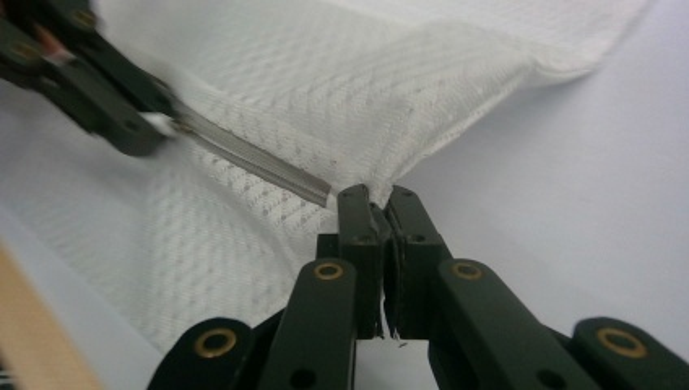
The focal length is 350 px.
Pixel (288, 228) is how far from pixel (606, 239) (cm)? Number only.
13.0
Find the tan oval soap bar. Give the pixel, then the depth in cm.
No tan oval soap bar in this image.
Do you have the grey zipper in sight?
Yes.
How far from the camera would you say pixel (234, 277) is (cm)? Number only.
14.0
